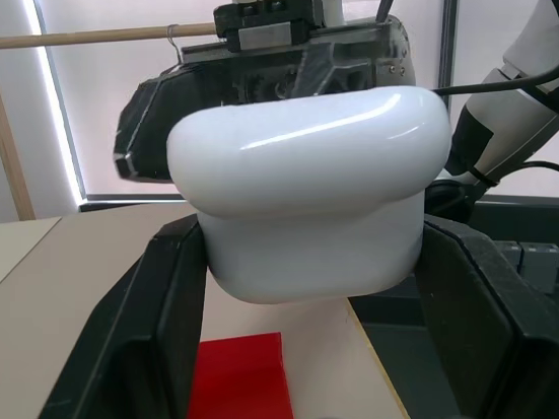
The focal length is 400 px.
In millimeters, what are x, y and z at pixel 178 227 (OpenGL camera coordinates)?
(-23, -4, -90)

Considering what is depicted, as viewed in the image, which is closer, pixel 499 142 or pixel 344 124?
pixel 344 124

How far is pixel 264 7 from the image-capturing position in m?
0.13

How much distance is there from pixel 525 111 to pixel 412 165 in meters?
0.30

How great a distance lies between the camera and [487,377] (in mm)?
66

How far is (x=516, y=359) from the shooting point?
6.2 cm

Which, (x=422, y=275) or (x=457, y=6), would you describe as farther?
(x=457, y=6)

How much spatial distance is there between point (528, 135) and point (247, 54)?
284mm

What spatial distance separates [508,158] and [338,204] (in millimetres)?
324

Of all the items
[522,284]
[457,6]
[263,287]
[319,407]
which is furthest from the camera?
[457,6]

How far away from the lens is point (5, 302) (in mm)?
419

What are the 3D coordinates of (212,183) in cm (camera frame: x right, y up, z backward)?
(-1.2, 0.5, -7.1)

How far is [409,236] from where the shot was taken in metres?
0.09

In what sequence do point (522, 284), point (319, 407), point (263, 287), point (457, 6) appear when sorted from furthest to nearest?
point (457, 6) → point (319, 407) → point (263, 287) → point (522, 284)

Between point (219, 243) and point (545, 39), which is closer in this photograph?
point (219, 243)

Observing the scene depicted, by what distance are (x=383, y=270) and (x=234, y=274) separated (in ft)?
0.11

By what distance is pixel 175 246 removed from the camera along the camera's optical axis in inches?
3.18

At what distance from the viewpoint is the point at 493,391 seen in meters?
0.07

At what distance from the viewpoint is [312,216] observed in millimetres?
83

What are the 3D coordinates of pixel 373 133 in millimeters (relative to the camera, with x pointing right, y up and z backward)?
(16, 13, -68)

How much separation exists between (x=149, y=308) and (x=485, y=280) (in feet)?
0.18

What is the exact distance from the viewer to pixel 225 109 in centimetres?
7.6

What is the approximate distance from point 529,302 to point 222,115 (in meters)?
0.06
